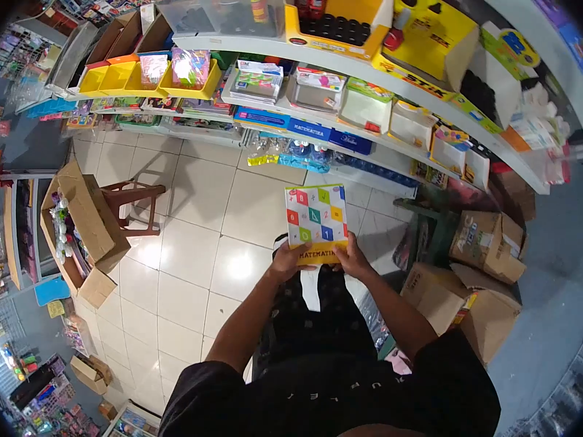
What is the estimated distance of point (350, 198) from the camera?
129.6 centimetres

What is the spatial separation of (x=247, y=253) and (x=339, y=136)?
1942mm

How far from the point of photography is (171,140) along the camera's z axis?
125.2cm

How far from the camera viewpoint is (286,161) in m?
1.041

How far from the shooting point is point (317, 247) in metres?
0.590

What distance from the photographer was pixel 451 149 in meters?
0.548

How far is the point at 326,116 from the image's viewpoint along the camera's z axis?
565 millimetres

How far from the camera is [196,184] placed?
4.231 feet

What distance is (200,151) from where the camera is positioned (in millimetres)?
1260

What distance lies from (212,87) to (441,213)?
3.225 feet

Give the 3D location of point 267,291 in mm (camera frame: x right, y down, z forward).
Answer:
(-56, 170, 502)

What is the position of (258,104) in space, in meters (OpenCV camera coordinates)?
(-0.091, -0.315, 0.560)

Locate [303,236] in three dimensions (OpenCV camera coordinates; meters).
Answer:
(0.033, 0.047, 0.594)

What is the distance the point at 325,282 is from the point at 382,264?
1.657ft

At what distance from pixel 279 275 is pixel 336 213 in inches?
8.81

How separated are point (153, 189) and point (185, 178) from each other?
8.75 inches

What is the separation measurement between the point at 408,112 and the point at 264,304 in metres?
0.626

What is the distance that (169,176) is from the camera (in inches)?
50.37
